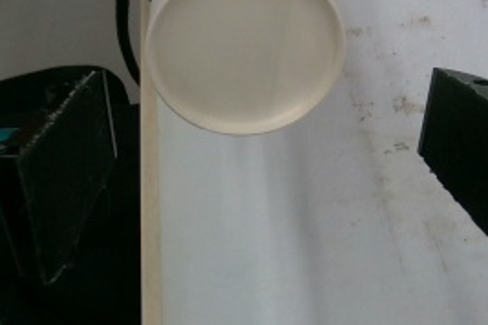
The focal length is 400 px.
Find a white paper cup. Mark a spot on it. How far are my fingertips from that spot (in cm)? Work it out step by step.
Where the fingertips would meet: at (266, 135), depth ≈ 11.2 cm
White paper cup: at (245, 48), depth ≈ 11.3 cm
Ahead = object depth - fingertip depth = 11.3 - 11.2 = 0.1 cm
Right of the fingertips ≈ -0.6 cm
Down from the fingertips ≈ -2.5 cm
Total distance = √(ahead² + right² + down²) = √(0.1² + (-0.6)² + (-2.5)²) = 2.6 cm
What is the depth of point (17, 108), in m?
0.554
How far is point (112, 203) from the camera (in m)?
0.434
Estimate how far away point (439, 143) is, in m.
0.098
